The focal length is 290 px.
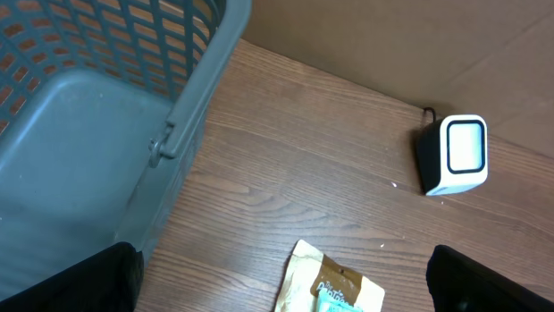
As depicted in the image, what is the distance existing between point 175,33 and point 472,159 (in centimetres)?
46.7

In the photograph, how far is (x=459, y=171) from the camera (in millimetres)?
456

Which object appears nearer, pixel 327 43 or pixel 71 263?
pixel 71 263

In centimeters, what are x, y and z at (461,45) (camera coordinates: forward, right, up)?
(41.5, 26.6, 16.0)

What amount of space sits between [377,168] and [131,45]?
1.350 ft

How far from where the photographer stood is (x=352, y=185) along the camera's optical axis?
1.597 ft

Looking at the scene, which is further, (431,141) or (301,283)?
(431,141)

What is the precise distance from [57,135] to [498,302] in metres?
0.50

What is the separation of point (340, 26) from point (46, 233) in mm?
503

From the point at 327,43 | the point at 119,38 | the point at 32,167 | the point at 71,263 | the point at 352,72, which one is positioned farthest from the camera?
the point at 352,72

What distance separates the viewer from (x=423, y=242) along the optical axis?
479mm

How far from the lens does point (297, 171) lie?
477 millimetres

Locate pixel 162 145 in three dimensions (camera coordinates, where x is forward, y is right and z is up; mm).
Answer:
(164, -65, 6)

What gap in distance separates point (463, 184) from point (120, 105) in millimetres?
546

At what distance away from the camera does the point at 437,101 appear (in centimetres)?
53.5

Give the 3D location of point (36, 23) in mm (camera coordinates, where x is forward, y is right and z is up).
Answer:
(346, -288, 158)

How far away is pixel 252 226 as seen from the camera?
0.44 m

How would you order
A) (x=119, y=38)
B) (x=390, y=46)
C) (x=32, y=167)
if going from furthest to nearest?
(x=390, y=46) > (x=32, y=167) > (x=119, y=38)

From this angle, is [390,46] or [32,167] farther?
[390,46]

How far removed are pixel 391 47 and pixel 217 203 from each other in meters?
0.36

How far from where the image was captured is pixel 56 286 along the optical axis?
0.07 metres

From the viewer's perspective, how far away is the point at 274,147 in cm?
48.2

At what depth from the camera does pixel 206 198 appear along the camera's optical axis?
0.44 meters
